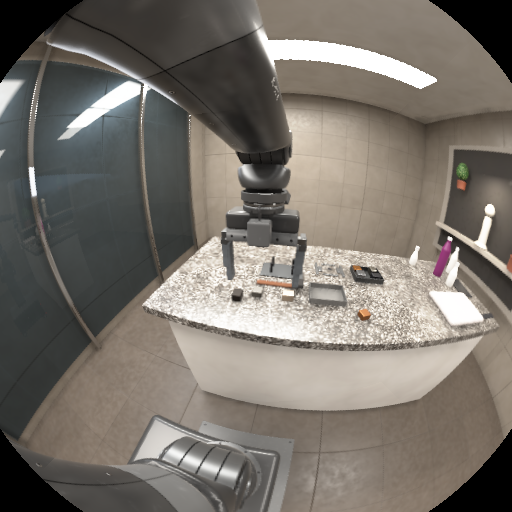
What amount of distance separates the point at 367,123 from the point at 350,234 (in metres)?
1.99

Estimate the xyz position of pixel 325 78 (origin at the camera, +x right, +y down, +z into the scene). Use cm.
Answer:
(89.4, -228.3, 149.1)

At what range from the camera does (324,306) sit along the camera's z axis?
0.66 m

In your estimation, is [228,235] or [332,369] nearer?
[228,235]

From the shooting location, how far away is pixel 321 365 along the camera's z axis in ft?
2.06

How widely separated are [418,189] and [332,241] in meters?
2.01

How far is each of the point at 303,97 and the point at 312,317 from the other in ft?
10.50

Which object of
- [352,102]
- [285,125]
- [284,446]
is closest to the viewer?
[285,125]

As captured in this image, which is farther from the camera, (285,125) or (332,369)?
(332,369)

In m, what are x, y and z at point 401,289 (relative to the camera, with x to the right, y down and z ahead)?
(0.729, 0.168, 0.723)

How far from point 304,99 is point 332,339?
3.26 m

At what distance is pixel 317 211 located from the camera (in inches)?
117.17

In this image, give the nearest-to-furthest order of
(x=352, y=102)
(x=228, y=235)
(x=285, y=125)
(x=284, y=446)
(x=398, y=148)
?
(x=285, y=125) < (x=228, y=235) < (x=284, y=446) < (x=352, y=102) < (x=398, y=148)

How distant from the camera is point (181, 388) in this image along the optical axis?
3.379ft

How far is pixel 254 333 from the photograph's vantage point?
0.55m

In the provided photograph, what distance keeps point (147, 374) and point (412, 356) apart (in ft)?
5.59

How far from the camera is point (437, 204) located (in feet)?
6.11

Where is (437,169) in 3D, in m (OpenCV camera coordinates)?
(2.914, -1.389, 1.724)

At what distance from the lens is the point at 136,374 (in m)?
1.05

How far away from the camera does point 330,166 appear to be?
259.3 centimetres

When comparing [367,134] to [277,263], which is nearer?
[277,263]

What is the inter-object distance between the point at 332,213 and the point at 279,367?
9.238ft

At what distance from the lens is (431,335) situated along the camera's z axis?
44.4cm
